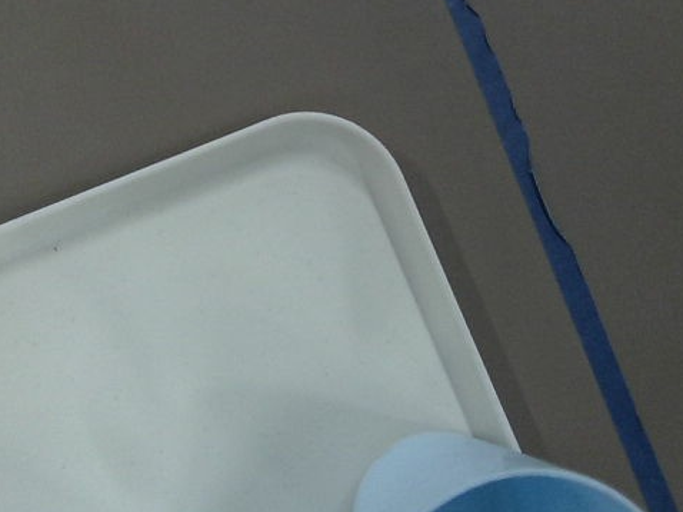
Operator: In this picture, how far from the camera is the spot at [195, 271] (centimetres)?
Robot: 22.9 cm
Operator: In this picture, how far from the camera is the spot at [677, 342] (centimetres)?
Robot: 24.8 cm
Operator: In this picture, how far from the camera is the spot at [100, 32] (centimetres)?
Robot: 22.8 cm
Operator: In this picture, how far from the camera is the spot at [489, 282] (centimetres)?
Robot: 24.1 cm
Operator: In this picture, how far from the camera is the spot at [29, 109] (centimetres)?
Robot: 22.5 cm
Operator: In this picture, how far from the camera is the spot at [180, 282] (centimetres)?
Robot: 22.8 cm
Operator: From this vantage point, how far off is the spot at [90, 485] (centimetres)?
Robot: 22.2 cm
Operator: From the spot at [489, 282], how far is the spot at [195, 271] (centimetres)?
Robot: 10.4 cm
